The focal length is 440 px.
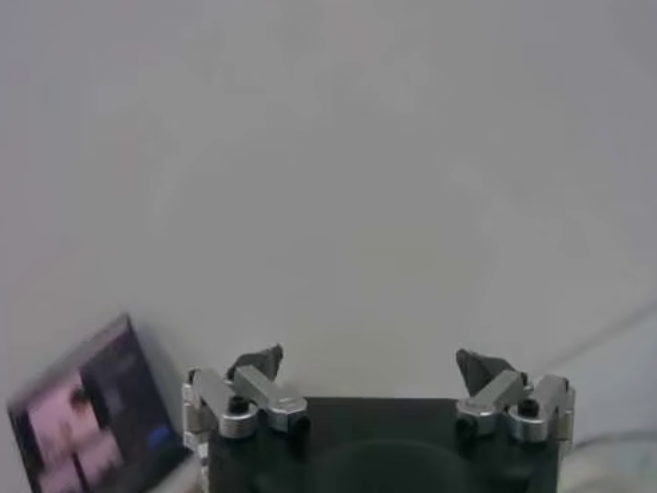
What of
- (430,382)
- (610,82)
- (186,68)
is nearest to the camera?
(610,82)

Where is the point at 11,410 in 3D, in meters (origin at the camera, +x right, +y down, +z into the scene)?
(-0.662, 0.343, 0.952)

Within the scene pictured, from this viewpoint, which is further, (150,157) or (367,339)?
(150,157)

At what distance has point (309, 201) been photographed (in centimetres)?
74.4

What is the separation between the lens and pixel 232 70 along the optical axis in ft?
2.487

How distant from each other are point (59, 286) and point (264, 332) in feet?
1.497

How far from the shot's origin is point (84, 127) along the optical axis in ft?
2.831

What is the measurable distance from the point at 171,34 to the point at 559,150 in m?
0.675

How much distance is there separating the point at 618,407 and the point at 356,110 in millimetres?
538

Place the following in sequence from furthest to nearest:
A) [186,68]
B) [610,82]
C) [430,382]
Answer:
[186,68], [430,382], [610,82]

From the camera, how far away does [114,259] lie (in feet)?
2.869

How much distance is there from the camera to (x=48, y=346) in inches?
37.11

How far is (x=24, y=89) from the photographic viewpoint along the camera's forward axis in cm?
89.8

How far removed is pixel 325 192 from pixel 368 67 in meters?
0.207

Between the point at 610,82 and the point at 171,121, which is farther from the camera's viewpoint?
the point at 171,121

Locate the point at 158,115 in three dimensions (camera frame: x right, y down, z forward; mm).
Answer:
(-306, -235, 813)

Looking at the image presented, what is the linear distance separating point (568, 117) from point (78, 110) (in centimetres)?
86.3

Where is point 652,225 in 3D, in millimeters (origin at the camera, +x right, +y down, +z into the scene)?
(461, -29, 594)

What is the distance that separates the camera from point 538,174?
63.3cm

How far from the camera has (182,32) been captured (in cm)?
78.0

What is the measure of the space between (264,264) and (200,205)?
0.161 m

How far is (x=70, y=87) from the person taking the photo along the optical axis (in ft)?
2.840

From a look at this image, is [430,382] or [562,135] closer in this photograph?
[562,135]
